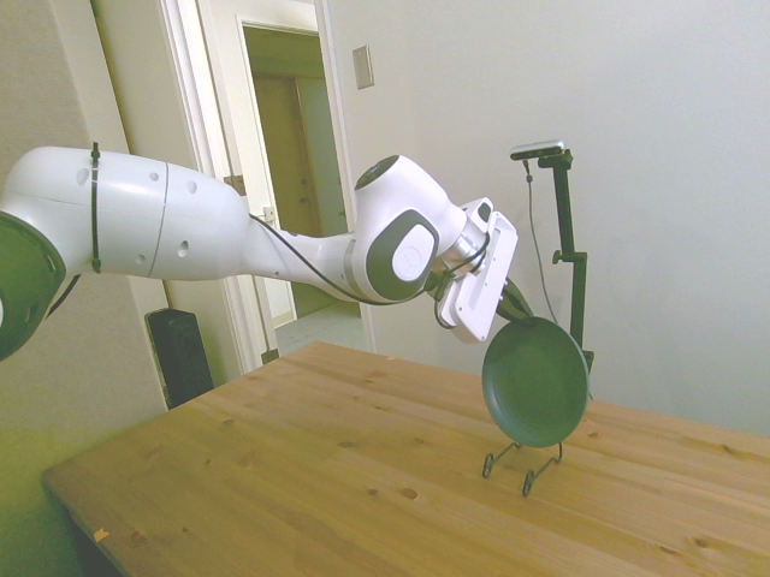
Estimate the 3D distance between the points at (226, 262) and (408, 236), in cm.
20.0
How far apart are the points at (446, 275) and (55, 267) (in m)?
0.425
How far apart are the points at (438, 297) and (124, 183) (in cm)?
37.1
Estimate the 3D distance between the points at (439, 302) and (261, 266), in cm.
22.6
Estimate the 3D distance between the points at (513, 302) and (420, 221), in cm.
22.6
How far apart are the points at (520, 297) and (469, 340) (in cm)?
12.2
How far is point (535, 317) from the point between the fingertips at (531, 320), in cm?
1.2
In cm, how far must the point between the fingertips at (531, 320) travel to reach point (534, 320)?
1.3
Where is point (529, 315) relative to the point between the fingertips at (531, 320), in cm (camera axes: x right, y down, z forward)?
-0.8, -0.8, -1.9
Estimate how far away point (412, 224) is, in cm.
54.4
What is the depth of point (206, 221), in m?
0.424
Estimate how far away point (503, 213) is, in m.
0.691
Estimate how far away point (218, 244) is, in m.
0.436
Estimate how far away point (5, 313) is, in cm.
32.2
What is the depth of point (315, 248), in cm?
62.2
